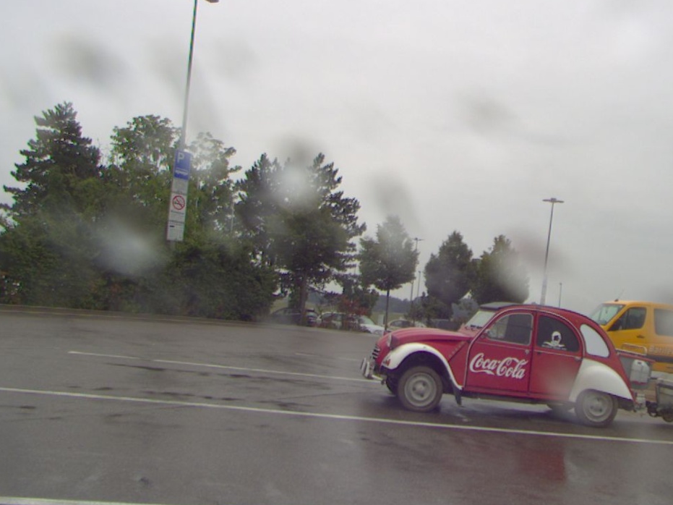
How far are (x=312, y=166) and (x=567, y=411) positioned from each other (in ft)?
149

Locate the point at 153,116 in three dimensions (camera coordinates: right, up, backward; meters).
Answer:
(-13.97, 10.05, -58.04)

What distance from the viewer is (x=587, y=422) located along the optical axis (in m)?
9.00

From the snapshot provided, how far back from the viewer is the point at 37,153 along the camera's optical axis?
55.0 m

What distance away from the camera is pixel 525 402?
9139 millimetres

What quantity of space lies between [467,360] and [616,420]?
7.05ft

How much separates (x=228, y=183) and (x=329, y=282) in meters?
11.2

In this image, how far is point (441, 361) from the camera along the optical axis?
919cm

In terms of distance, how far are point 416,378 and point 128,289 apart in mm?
14916

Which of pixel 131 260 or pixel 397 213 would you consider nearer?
pixel 131 260

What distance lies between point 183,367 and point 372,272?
73.0 ft

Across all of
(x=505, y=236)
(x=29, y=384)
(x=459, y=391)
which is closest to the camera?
(x=29, y=384)

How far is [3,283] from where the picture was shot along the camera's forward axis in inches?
764

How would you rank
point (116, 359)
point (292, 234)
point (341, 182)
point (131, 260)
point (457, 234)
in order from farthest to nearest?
point (341, 182) > point (457, 234) > point (292, 234) > point (131, 260) > point (116, 359)

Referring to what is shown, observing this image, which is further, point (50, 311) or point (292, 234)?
point (292, 234)

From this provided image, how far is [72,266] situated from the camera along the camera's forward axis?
20776 mm

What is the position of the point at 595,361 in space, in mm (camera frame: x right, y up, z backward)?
(3457, -1394, -9160)

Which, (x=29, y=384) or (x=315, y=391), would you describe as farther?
(x=315, y=391)

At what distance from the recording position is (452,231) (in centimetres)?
3836

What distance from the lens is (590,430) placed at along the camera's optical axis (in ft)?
28.7

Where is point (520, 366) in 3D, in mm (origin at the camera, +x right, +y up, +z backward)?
(2418, -1431, -9070)

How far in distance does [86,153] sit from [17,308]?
4213cm

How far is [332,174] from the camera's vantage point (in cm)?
5428
